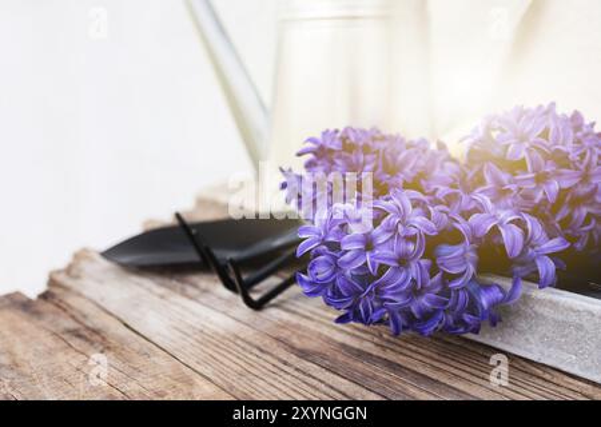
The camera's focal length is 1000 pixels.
Question: depth of the purple hyacinth flower near (538, 252)
No need to be exact.
Answer: Approx. 60 cm.

Question: Work out how far the purple flower petal near (512, 239) is from the camera's viewpoint. No need to be exact.
Answer: Approx. 59 cm.

Question: Tell me: the spot at pixel (550, 188) or the black garden trowel, which is nearer the camera?
Answer: The spot at pixel (550, 188).

Question: Find the distance between the spot at pixel (322, 359) and the camera. No need to be exact.
Answer: Approx. 64 cm.

